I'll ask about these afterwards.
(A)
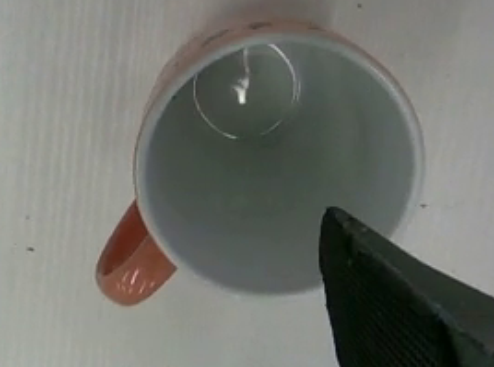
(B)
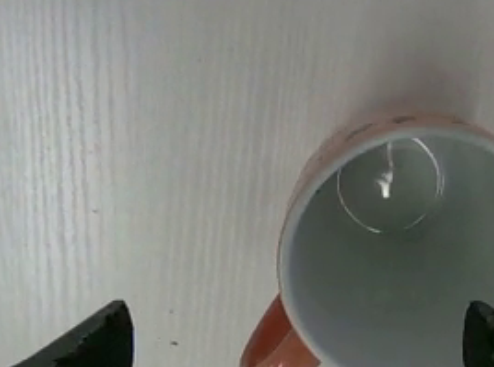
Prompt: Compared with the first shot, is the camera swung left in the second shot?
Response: yes

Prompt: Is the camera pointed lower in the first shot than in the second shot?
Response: yes

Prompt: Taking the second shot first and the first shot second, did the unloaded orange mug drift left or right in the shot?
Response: left

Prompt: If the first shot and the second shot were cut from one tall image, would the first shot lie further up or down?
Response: down

